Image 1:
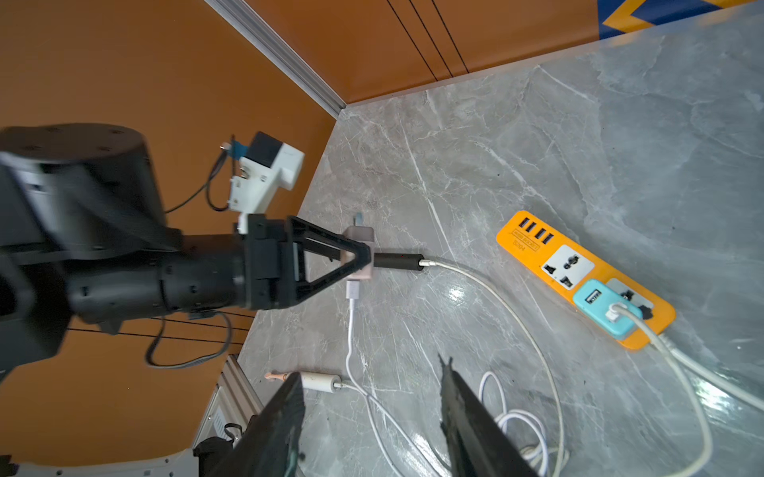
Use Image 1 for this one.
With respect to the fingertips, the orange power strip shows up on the right side of the frame.
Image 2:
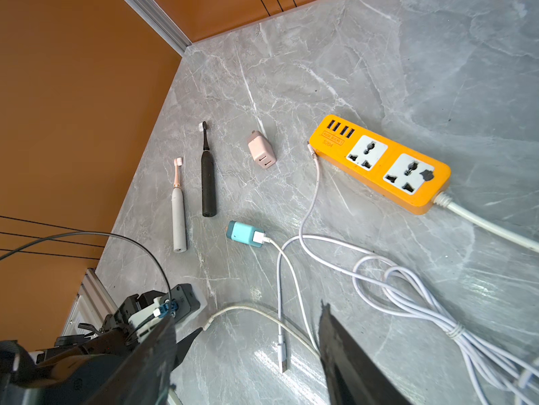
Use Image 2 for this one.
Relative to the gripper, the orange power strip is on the right.
